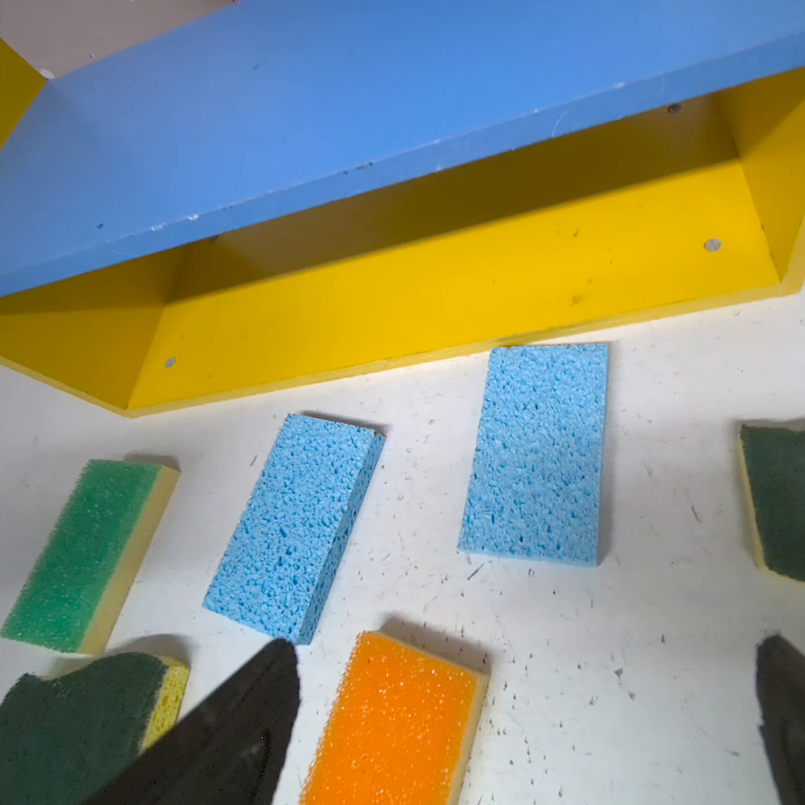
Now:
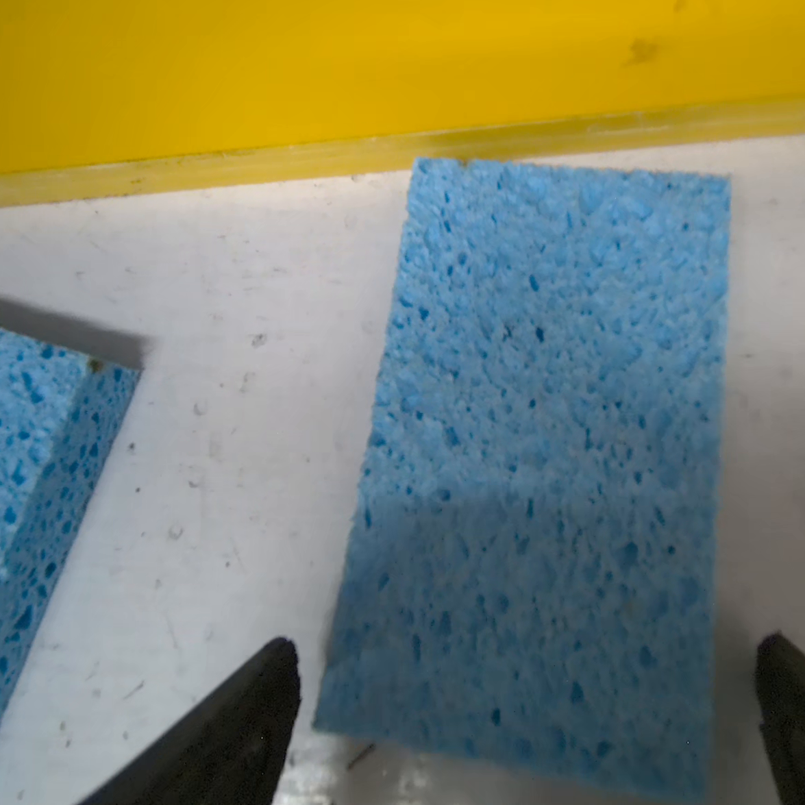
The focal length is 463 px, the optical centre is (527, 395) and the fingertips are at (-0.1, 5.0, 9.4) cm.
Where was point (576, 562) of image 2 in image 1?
[548, 486]
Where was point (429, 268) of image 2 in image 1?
[496, 387]
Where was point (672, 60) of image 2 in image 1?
[587, 302]
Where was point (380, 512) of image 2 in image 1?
[479, 474]
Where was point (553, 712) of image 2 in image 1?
[541, 536]
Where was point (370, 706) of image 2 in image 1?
[477, 539]
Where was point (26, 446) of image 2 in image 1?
[353, 463]
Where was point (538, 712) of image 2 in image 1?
[535, 537]
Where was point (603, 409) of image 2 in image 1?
[559, 431]
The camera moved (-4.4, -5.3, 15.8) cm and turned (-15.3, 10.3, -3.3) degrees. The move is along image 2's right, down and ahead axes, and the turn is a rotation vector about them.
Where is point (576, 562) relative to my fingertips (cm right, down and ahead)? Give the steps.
In image 1: (548, 486)
Lens distortion: small
Without the rotation = (548, 486) rotated by (15.3, -10.3, 3.3) degrees = (463, 360)
Shift in y = 360 - 562 = -202 px
Pixels from centre = 360 - 395 = -35 px
Depth = (focal length * move down - pixels from centre * move ahead) / shift = (463 * (-5.3) - (-35) * 15.8) / (-202) = (-2453.9 - (-553)) / (-202) = -1900.9 / (-202) = 9.4 cm
Right of the camera ~ 1.0 cm
Down from the camera ~ 3.2 cm
From the fingertips = (right, down, depth) - fingertips = (1.0, 3.2, 9.4) - (-0.1, 5.0, 9.4) = (1.1, -1.8, 0.0) cm
Is that point where the fingertips would close? maybe
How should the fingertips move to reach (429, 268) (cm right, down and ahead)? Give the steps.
In image 1: (496, 387)
Lens distortion: small, but non-square pixels can throw off triangulation
Depth ~ 10.6 cm
Right of the camera ~ -2.2 cm
Down from the camera ~ -2.7 cm
From the fingertips = (right, down, depth) - fingertips = (-2.2, -2.7, 10.6) - (-0.1, 5.0, 9.4) = (-2.1, -7.7, 1.2) cm
Is that point where the fingertips would close? no
